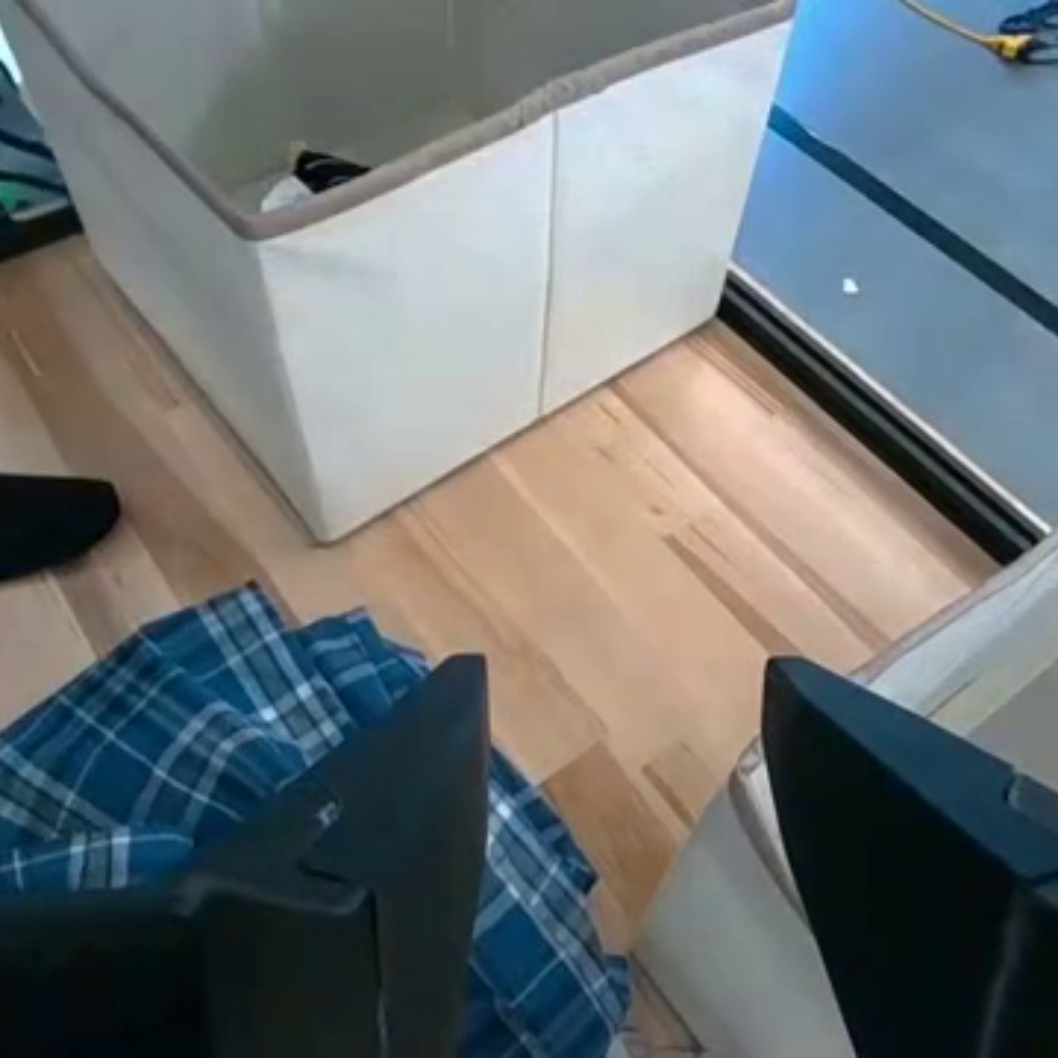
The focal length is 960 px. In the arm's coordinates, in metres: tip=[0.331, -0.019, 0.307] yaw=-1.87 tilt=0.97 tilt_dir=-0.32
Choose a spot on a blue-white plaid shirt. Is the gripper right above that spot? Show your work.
Blue-white plaid shirt: at (121, 777)
Spot straight below the gripper: (566, 1027)
Gap right in the picture ~ -0.169 m
Gap up in the picture ~ 0.082 m
Picture right, in the arm's axes = (cos(yaw), sin(yaw)) = (cos(-1.87), sin(-1.87)) = (-0.295, -0.956)
Picture up, in the arm's axes = (-sin(yaw), cos(yaw)) = (0.956, -0.295)
Move = gap right * picture right + gap up * picture up = -0.169 * (-0.295, -0.956) + 0.082 * (0.956, -0.295) = (0.128, 0.137) m
New position = tip + move = (0.331, -0.019) + (0.128, 0.137) = (0.459, 0.118) m
Length of the move = sqrt(0.128**2 + 0.137**2) = 0.187 m
Lined up (within 0.02 m)? 0.187 >= 0.02, so no
